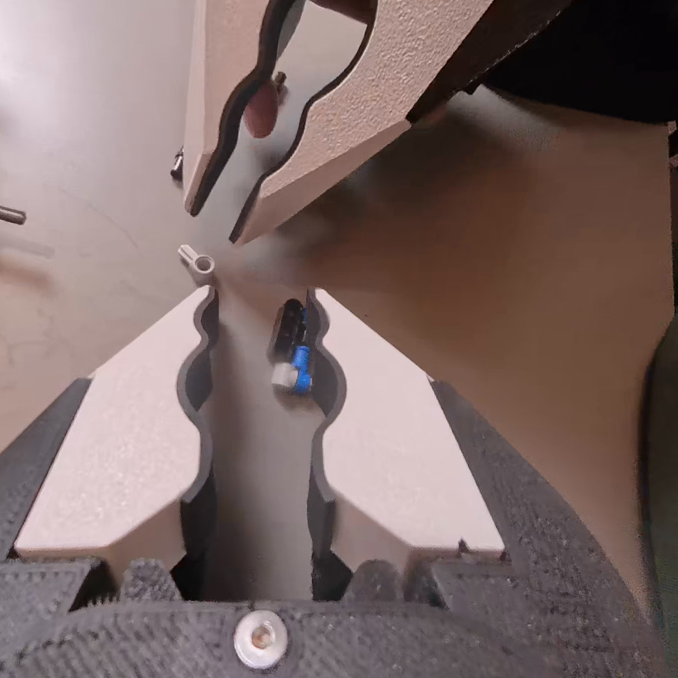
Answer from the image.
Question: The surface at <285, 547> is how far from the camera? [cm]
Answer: It's about 14.5 cm away.

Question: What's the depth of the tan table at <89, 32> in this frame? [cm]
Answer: Around 16.0 cm.

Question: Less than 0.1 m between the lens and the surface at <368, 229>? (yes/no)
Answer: no

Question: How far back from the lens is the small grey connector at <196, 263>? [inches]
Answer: Its depth is about 6.0 in.

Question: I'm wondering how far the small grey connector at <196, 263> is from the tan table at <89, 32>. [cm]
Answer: Around 10.5 cm.

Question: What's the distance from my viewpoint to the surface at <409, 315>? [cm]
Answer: Its depth is about 19.0 cm.

